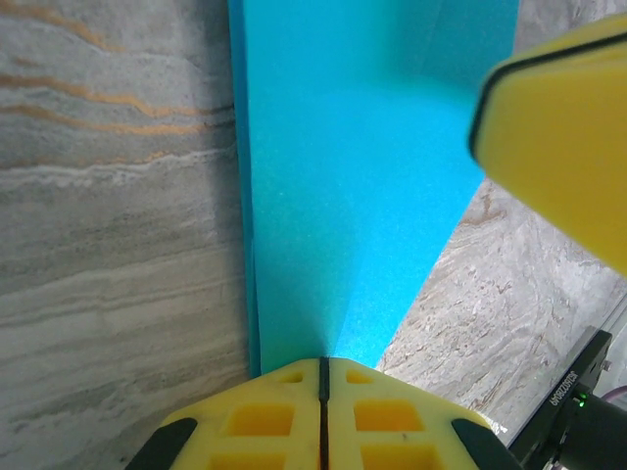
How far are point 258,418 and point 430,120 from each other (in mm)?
79

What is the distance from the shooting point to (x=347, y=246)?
0.090 m

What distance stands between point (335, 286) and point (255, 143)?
40mm

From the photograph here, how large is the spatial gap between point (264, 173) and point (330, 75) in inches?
0.90

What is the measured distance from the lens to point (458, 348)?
0.508ft

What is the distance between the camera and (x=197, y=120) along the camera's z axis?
0.061 meters

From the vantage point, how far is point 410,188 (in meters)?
0.100

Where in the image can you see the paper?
[353,196]

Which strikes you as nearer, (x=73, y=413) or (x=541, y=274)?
(x=73, y=413)

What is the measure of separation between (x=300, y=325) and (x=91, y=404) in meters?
0.042

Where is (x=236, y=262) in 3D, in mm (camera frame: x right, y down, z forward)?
(-16, 5, 74)

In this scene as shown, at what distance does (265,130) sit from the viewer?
0.068m

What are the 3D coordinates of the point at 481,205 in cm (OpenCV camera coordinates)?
(5.6, -1.0, 13.2)

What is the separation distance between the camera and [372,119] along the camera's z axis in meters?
0.084

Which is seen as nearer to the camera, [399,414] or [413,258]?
[399,414]

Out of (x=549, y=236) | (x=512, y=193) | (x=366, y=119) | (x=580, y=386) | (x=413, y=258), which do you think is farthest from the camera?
(x=580, y=386)

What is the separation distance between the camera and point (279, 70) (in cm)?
6.6

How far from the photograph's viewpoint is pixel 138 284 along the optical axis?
63 mm
